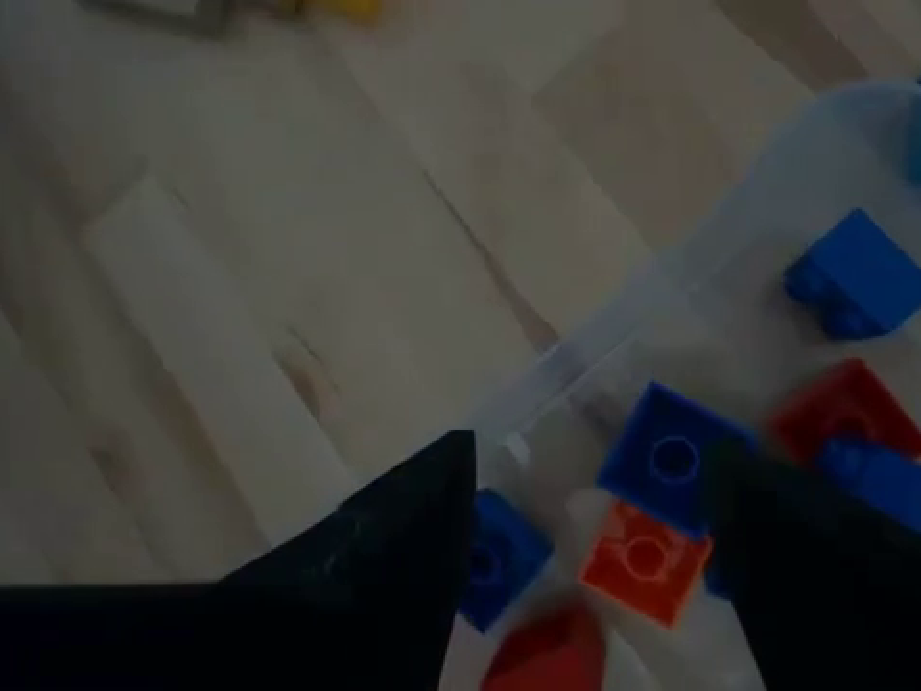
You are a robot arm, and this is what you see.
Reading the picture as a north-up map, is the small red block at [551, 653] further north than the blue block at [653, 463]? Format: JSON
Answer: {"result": "no"}
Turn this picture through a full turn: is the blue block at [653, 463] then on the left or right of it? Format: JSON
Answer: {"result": "right"}
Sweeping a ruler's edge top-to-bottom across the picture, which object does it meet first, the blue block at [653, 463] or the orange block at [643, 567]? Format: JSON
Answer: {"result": "the blue block"}
